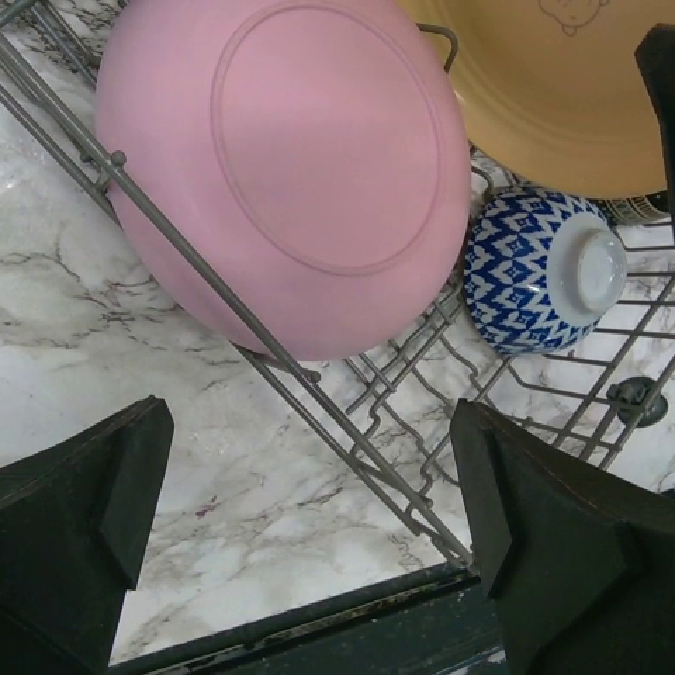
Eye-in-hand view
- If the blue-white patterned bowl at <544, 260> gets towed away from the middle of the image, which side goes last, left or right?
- Left
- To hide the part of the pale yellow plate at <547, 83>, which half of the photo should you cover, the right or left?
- Right
